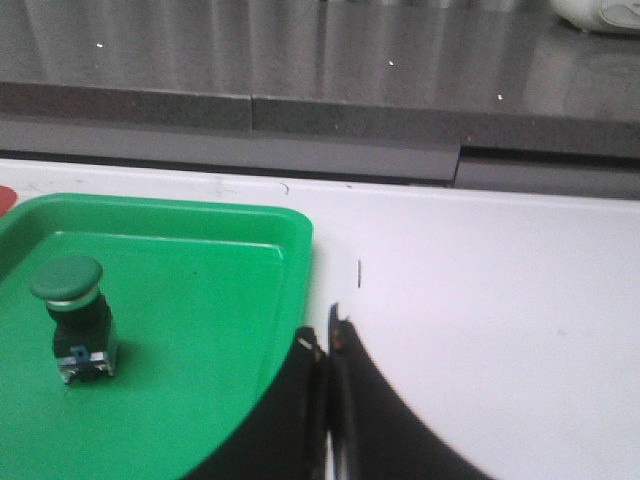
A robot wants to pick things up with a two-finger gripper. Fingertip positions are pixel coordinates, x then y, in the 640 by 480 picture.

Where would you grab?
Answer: [[20, 331], [129, 298]]

